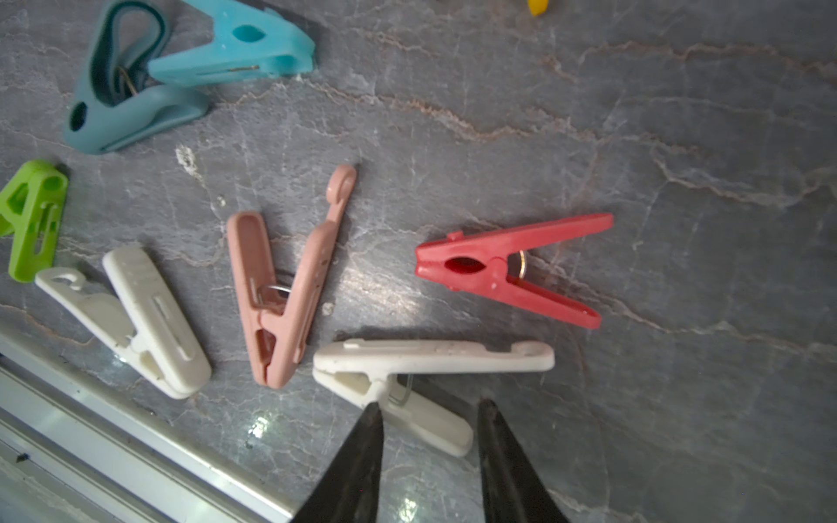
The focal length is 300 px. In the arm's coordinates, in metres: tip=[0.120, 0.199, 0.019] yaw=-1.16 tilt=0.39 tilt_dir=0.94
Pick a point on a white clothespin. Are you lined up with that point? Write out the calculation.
White clothespin: pixel (430, 356)
Where the gripper would land: (429, 409)
Offset right in the image ≈ 0.000 m
Offset up in the image ≈ 0.021 m
Image right, in the arm's axes = (cos(yaw), sin(yaw)) = (cos(-1.16), sin(-1.16)) = (0.399, -0.917)
Image up, in the arm's axes = (-sin(yaw), cos(yaw)) = (0.917, 0.399)
Move = offset right × image right + offset up × image up = 0.000 × (0.399, -0.917) + 0.021 × (0.917, 0.399) = (0.019, 0.008) m
New position = tip + move = (0.120, 0.199) + (0.019, 0.008) = (0.139, 0.207) m
Length of the move = √(0.019² + 0.008²) = 0.021 m
Lined up (within 0.02 m)? 0.021 ≥ 0.02, so no
